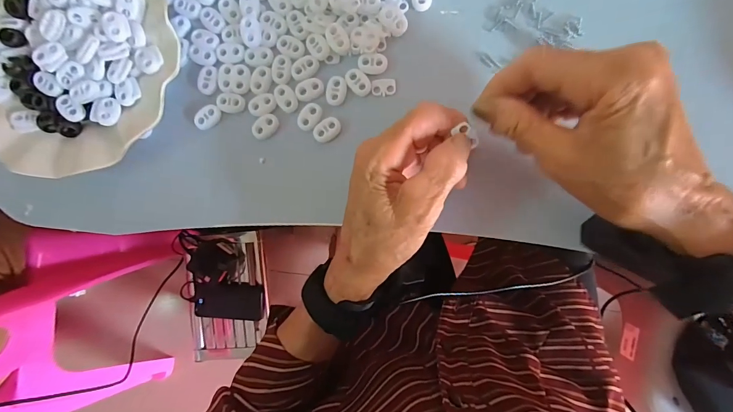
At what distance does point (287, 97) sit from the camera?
27.2 centimetres

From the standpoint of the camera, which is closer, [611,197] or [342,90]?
[611,197]

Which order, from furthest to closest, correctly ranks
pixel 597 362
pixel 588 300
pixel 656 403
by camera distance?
pixel 656 403, pixel 588 300, pixel 597 362

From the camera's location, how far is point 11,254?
602mm

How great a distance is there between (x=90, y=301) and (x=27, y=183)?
23.67 inches

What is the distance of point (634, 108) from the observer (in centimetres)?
15.8

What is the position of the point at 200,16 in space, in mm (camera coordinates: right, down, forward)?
(-127, -145, 276)

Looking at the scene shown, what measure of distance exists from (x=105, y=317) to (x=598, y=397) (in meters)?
0.95

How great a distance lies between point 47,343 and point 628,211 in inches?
37.98

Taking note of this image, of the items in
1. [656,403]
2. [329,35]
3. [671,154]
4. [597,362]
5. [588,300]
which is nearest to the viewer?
[671,154]

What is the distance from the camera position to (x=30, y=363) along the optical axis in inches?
27.54

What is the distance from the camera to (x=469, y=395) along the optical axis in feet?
0.87

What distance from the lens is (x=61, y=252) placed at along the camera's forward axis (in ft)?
2.40

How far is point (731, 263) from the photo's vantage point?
6.42 inches

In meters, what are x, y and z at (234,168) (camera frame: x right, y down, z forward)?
(-0.108, -0.031, 0.297)

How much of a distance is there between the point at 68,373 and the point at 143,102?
2.752 ft

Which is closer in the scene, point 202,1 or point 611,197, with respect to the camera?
point 611,197

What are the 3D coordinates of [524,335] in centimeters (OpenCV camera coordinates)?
(16.8, 13.7, 38.3)

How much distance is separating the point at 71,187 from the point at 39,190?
0.03 meters

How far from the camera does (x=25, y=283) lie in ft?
2.09

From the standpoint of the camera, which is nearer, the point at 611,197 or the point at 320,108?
the point at 611,197

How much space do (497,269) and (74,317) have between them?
32.53 inches

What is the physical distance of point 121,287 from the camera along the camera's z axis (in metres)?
0.83
